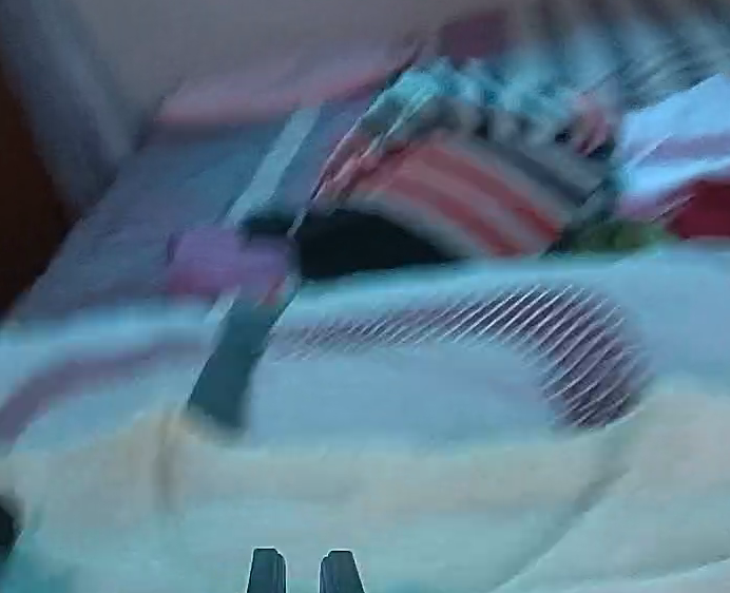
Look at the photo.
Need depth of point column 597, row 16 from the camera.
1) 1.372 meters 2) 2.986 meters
1)
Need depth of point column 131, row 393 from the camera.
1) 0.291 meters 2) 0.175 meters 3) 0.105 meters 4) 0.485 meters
1)
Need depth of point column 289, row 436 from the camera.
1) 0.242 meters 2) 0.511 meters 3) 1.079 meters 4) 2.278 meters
1)
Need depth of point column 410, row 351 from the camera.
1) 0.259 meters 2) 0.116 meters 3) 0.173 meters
1)
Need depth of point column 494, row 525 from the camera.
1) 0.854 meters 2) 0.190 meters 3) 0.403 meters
2)
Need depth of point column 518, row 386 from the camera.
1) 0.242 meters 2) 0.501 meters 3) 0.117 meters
1)
